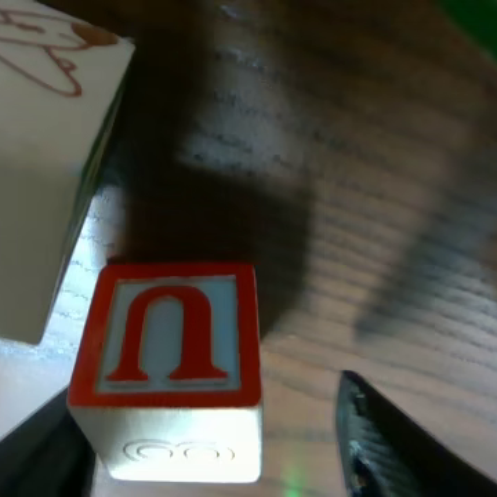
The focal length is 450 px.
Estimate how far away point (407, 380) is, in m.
0.113
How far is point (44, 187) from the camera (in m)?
0.038
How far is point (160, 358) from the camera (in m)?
0.072
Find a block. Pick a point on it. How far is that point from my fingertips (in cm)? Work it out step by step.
Where the fingertips would meet: at (209, 411), depth ≈ 9.5 cm
Block: at (163, 399), depth ≈ 6.7 cm
Ahead = object depth - fingertip depth = 6.7 - 9.5 = -2.8 cm
Right of the fingertips ≈ -0.7 cm
Down from the fingertips ≈ -1.2 cm
Distance = √(ahead² + right² + down²) = √((-2.8)² + (-0.7)² + (-1.2)²) = 3.1 cm
